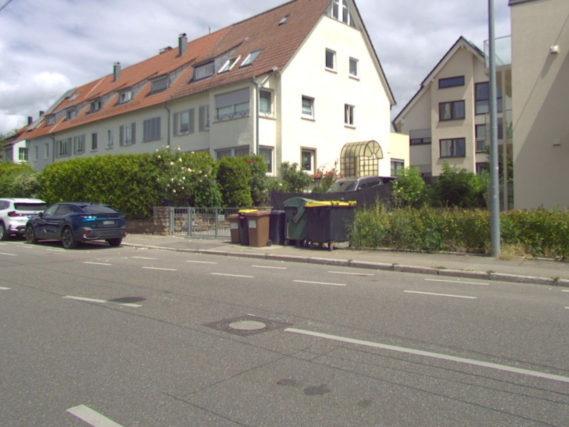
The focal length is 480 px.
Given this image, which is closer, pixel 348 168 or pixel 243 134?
pixel 243 134

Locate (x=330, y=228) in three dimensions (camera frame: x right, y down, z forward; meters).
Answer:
(1.25, 0.38, 13.14)

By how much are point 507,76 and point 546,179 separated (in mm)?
5533

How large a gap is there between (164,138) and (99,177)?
37.4 ft

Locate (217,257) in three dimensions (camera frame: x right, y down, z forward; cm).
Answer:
(-193, 122, 1383)

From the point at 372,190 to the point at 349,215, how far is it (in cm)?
703

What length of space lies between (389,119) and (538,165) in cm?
1790

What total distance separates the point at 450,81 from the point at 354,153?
1208 centimetres

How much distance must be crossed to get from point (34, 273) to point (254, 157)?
1444 cm

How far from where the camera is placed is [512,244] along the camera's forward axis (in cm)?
1122

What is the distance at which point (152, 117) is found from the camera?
33056mm

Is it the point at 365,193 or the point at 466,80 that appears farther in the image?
the point at 466,80

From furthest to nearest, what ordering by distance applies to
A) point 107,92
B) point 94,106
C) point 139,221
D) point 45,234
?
point 107,92, point 94,106, point 139,221, point 45,234

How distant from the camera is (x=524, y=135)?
48.8 ft

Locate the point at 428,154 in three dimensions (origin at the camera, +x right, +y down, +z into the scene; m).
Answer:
(11.18, -4.43, 37.03)

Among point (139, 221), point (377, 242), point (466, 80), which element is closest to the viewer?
point (377, 242)

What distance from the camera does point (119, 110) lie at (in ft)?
121

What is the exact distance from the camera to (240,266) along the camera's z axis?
38.6 feet

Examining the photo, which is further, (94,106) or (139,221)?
(94,106)

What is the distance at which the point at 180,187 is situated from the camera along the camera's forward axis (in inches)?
718

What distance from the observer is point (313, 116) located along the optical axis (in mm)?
26303

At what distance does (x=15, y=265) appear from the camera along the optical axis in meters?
11.7

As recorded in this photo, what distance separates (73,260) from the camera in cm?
1277
